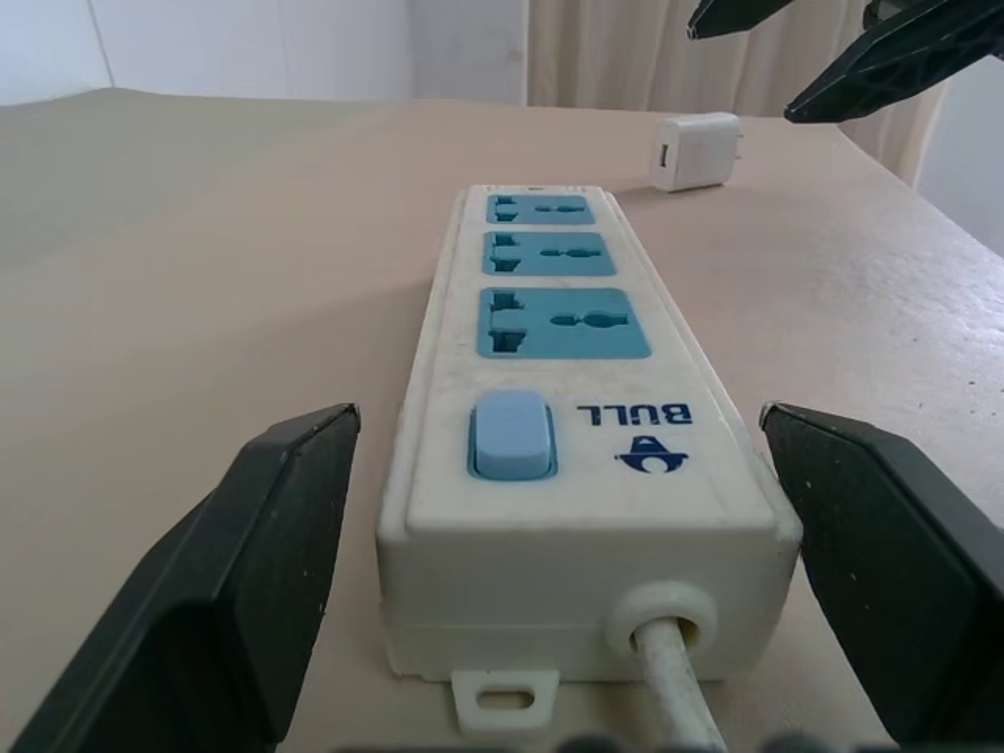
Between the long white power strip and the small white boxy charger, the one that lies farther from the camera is the small white boxy charger.
